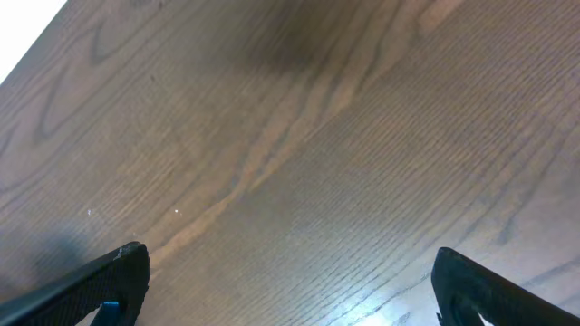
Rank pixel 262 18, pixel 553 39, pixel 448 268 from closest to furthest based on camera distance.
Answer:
pixel 448 268
pixel 553 39
pixel 262 18

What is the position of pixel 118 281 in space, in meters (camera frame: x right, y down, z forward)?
(-0.048, 0.034, 0.082)

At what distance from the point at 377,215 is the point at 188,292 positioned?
8.74 inches

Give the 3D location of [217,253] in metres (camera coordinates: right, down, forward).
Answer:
(-0.076, 0.099, 0.316)

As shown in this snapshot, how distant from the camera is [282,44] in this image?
0.987ft

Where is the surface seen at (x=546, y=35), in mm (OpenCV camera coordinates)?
(215, -104, 242)

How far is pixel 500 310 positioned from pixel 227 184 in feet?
0.898

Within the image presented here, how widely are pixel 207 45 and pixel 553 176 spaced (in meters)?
0.347

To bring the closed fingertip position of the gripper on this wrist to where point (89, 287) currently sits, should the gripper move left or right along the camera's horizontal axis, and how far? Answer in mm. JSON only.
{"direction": "left", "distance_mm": 49}

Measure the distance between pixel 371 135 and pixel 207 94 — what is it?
179mm

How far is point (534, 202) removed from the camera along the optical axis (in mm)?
242

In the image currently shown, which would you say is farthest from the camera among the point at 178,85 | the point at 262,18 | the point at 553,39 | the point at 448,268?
the point at 178,85

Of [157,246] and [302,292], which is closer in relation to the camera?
[302,292]

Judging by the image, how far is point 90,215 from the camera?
36.2cm

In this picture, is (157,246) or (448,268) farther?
(157,246)

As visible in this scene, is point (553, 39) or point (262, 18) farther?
point (262, 18)

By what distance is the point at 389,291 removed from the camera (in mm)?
270

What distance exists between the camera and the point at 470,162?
10.03 inches

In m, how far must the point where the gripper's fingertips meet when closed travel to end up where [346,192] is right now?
0.196

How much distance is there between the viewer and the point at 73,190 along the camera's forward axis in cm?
36.9

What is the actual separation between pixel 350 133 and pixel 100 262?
0.236 m

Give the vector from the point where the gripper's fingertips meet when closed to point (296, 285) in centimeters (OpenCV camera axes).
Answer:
(1.0, 8.9, 19.8)

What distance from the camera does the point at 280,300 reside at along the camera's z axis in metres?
0.297

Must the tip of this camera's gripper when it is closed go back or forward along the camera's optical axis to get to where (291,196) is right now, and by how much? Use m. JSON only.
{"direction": "forward", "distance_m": 0.201}

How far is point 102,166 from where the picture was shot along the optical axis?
358 mm

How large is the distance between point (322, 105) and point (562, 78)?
19.8 cm

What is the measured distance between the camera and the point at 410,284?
0.266 meters
